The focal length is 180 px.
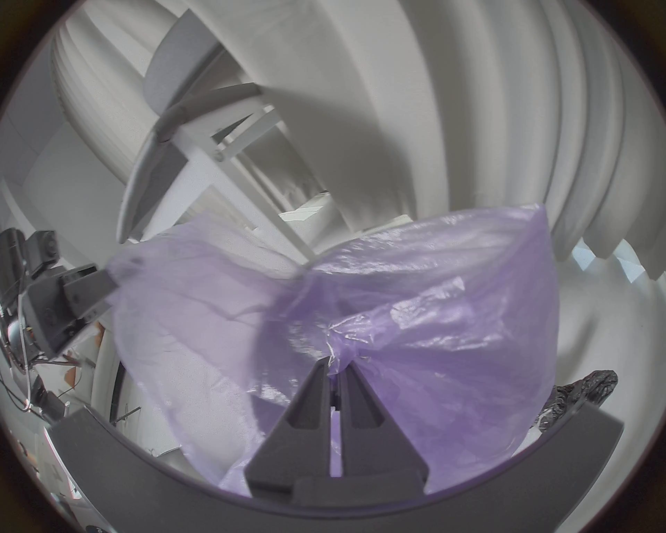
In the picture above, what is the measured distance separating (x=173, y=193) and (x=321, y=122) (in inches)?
10.23

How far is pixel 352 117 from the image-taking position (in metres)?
0.258

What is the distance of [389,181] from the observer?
0.369 meters

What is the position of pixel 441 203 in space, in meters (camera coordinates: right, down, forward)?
(0.193, -0.114, 0.278)

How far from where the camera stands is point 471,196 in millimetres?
270

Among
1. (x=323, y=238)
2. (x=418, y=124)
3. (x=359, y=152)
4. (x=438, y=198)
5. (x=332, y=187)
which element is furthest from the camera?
(x=323, y=238)

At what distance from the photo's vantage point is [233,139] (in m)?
0.448

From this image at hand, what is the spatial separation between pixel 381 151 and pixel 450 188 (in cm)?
15.7

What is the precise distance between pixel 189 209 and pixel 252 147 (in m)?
0.424

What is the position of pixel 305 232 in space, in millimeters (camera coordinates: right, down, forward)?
(-102, -132, 655)

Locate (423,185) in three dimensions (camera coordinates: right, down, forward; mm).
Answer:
(165, -150, 285)

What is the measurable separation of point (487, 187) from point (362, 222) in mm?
298

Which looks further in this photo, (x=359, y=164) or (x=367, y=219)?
(x=367, y=219)

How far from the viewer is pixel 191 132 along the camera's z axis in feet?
0.393

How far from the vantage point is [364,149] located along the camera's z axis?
0.308 metres

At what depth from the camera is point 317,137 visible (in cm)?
28.3

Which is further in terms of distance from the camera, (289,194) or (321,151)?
(289,194)

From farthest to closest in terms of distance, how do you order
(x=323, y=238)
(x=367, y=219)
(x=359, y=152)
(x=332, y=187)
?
(x=323, y=238) > (x=367, y=219) > (x=332, y=187) > (x=359, y=152)

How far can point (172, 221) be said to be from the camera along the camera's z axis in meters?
0.217

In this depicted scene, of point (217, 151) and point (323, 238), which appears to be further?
point (323, 238)

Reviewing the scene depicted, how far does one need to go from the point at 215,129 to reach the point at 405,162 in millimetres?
304

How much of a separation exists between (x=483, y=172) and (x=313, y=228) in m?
0.531

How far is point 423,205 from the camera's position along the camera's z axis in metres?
0.328
